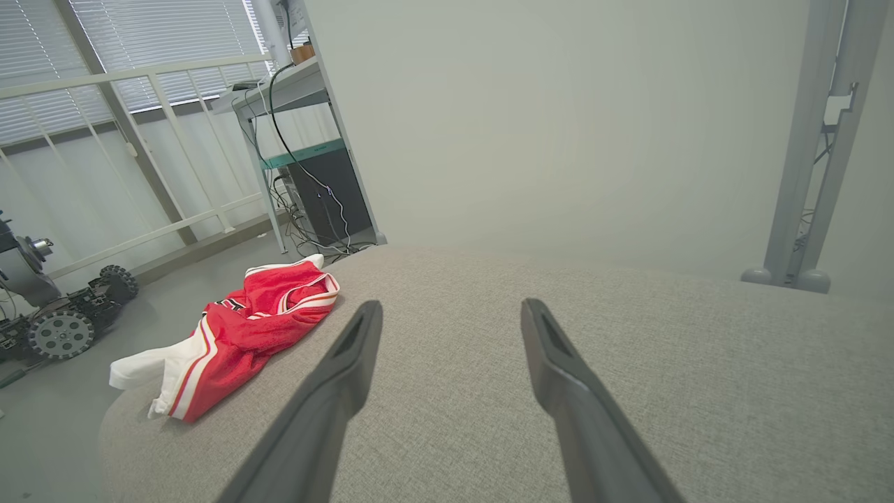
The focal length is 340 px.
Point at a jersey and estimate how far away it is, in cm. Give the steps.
Position in the image: (244, 328)
Opposite edges: (160, 387), (326, 272)
Size in the image = sqrt((326 - 160)^2 + (387 - 272)^2) = 202 px
Real size: about 20.8 cm
Distance = focal length * real size / size in the image = 340 * 20.8 / 202 = 35.0 cm
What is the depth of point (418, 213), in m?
0.942
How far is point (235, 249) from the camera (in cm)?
207.5
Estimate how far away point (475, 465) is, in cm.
20.9
